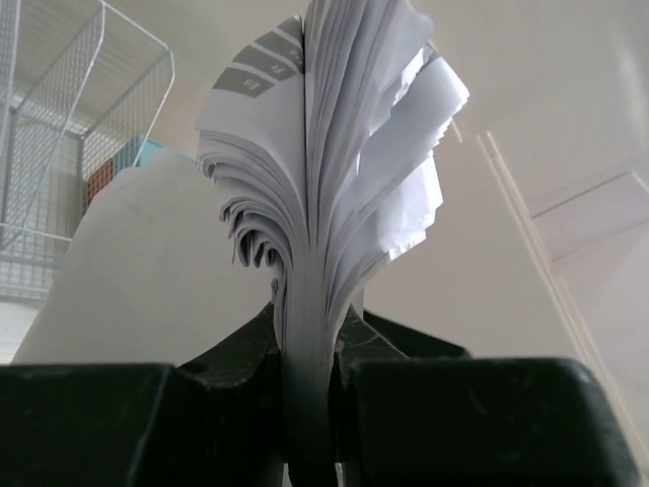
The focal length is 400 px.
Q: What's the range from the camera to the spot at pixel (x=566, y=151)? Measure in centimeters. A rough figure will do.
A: 93 cm.
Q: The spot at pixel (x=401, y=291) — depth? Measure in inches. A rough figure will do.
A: 33 in.
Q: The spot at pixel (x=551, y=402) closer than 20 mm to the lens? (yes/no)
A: No.
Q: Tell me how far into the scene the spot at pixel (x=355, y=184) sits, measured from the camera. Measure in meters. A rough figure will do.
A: 0.08 m.
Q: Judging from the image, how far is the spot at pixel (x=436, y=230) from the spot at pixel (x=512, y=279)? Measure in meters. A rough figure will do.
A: 0.18 m.
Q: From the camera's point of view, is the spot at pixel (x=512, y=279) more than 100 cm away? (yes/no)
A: No.
